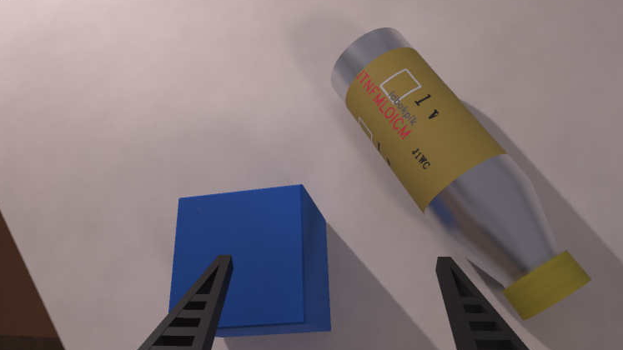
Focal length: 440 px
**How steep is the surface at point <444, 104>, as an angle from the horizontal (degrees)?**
25

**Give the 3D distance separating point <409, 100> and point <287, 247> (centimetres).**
8

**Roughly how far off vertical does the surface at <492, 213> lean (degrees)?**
68

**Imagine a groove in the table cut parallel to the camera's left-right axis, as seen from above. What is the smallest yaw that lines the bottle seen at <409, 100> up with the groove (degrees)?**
61

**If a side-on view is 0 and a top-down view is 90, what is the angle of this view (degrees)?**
64

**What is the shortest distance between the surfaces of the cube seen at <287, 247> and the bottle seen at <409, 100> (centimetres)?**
4

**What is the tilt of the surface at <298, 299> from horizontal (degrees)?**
2

